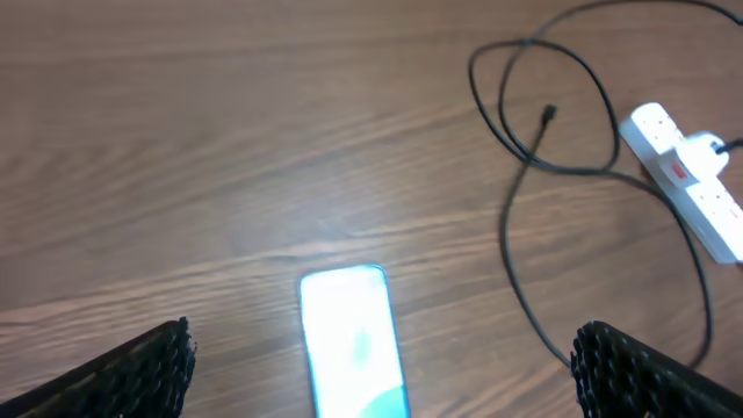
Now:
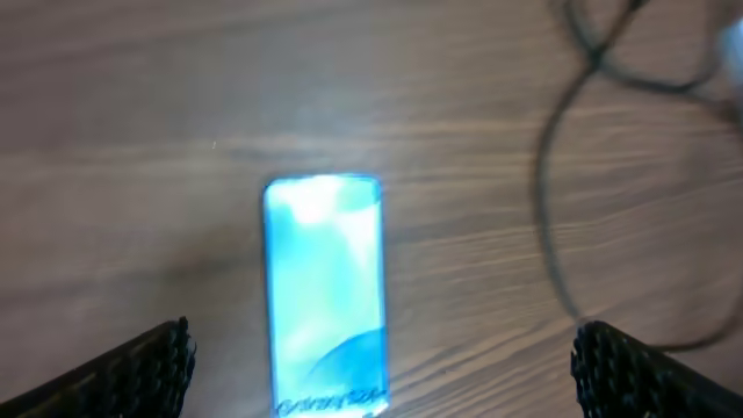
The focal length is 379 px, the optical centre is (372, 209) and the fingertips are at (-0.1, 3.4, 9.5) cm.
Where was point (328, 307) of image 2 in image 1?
[357, 371]
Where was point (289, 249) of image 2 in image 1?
[322, 326]
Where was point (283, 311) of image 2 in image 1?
[323, 377]
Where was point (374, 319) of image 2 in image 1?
[395, 378]
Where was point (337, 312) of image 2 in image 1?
[364, 375]
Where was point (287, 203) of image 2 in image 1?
[316, 292]
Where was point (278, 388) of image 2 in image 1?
out of view
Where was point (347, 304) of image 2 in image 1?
[372, 367]
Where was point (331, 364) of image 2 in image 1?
out of view
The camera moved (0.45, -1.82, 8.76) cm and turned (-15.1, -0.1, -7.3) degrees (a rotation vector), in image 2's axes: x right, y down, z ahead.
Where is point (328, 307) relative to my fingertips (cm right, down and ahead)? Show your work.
Match in image 1: (357, 371)
Lens distortion: small
Corrected for the turn = (357, 371) rotated by (15.1, 0.1, 7.3) degrees = (346, 260)
Parallax in y = 260 - 307 = -47 px
Pixels from centre = 260 - 209 = 51 px
Depth = (focal length * move down - pixels from centre * move ahead) / parallax = (379 * (-1.82) - 51 * 8.76) / (-47) = (-689.78 - 446.76) / (-47) = -1136.54 / (-47) = 24.2 cm
Right of the camera = (x - centre x) * depth / focal length = (328 - 372) * 24.2 / 379 = -2.8 cm
Down from the camera = (y - centre y) * depth / focal length = (307 - 209) * 24.2 / 379 = 6.3 cm
From the fingertips = (right, down, depth) - fingertips = (-2.8, 6.3, 24.2) - (-0.1, 3.4, 9.5) = (-2.7, 2.9, 14.7) cm
Would closing now pinch that exact spot? no
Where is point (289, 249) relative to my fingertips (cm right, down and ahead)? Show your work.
Match in image 1: (322, 326)
Lens distortion: small
Corrected for the turn = (322, 326) rotated by (15.1, 0.1, 7.3) degrees = (317, 216)
Parallax in y = 216 - 249 = -33 px
Pixels from centre = 216 - 209 = 7 px
Depth = (focal length * move down - pixels from centre * move ahead) / parallax = (379 * (-1.82) - 7 * 8.76) / (-33) = (-689.78 - 61.32) / (-33) = -751.1 / (-33) = 22.8 cm
Right of the camera = (x - centre x) * depth / focal length = (289 - 372) * 22.8 / 379 = -5.0 cm
Down from the camera = (y - centre y) * depth / focal length = (249 - 209) * 22.8 / 379 = 2.4 cm
From the fingertips = (right, down, depth) - fingertips = (-5.0, 2.4, 22.8) - (-0.1, 3.4, 9.5) = (-4.9, -1.0, 13.3) cm
Would closing now pinch that exact spot? no
